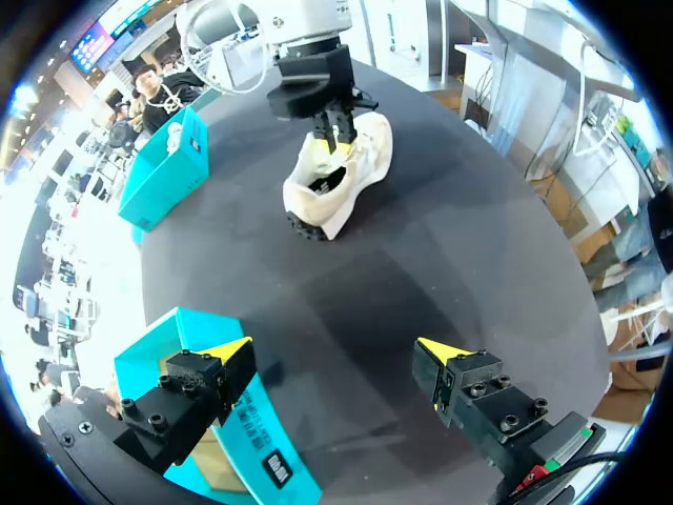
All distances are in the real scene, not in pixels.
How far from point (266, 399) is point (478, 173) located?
0.566m

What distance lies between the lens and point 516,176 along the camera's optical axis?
1.089 ft

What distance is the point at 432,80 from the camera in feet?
4.820

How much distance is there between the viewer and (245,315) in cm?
36.3

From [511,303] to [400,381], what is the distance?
0.217 m

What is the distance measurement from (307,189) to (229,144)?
0.445m

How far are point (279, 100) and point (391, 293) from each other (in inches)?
11.53

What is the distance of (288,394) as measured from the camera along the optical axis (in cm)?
30.2

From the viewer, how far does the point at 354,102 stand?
0.740 ft

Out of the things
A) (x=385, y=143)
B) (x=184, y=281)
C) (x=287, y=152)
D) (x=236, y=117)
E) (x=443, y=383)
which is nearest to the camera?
(x=443, y=383)

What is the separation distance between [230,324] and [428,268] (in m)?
0.334

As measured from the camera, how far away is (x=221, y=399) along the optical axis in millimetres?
62

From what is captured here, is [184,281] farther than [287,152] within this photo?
No

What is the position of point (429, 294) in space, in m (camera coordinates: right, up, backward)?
(0.142, -0.055, -0.309)

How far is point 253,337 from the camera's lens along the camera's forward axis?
13.61 inches

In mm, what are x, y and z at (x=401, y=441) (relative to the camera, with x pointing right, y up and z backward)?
(100, -278, -240)

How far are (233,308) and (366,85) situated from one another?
0.691 meters

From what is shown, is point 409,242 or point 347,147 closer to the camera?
point 347,147

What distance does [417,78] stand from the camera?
1511 millimetres

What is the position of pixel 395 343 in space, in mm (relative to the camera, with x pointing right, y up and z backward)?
(88, -124, -297)

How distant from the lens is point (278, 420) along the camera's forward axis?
28.4cm

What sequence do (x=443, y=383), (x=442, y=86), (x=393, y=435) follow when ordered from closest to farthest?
(x=443, y=383) → (x=393, y=435) → (x=442, y=86)

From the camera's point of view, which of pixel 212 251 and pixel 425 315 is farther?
pixel 212 251
